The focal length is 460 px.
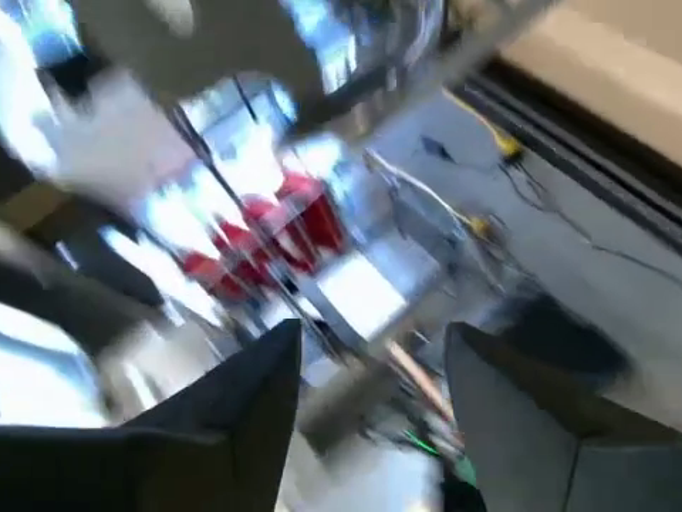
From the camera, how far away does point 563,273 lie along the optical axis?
6.463 feet

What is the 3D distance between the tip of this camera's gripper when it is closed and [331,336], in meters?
2.457

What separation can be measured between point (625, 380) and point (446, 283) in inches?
41.37

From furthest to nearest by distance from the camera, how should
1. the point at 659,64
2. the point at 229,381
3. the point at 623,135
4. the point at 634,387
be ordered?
the point at 634,387 → the point at 623,135 → the point at 659,64 → the point at 229,381

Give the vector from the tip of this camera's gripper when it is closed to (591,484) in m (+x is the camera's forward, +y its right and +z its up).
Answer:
(-0.055, 0.022, -0.007)

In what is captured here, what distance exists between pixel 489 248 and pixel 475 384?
7.845 ft

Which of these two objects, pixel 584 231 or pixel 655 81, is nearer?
pixel 655 81

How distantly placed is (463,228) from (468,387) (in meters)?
2.388

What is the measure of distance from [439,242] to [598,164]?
7.900ft

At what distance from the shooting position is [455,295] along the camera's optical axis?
2814mm

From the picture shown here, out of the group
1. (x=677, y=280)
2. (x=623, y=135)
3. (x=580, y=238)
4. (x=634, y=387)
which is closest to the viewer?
(x=623, y=135)

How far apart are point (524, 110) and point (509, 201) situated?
1.733m

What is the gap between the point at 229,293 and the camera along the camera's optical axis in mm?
3428

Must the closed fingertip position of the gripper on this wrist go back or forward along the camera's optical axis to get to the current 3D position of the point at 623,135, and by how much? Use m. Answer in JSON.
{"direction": "forward", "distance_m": 0.148}

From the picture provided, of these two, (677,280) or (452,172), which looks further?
(452,172)

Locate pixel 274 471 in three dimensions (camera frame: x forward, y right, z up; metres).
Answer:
(0.076, -0.011, -0.036)

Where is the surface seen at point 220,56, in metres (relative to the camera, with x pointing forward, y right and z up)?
(0.130, -0.034, 0.057)

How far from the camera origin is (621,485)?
50 millimetres

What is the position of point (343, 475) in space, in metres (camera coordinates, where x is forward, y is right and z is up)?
(3.281, 0.012, -1.578)

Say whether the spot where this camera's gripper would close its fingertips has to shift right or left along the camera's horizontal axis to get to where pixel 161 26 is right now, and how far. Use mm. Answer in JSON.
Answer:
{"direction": "left", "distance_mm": 58}

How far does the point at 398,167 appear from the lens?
8.659 feet

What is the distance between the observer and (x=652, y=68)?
21.6 centimetres

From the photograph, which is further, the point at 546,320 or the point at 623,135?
the point at 546,320

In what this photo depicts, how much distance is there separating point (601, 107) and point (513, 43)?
0.064 metres

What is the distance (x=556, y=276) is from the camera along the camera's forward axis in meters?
2.035

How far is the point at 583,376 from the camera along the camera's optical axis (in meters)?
1.983

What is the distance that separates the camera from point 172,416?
59mm
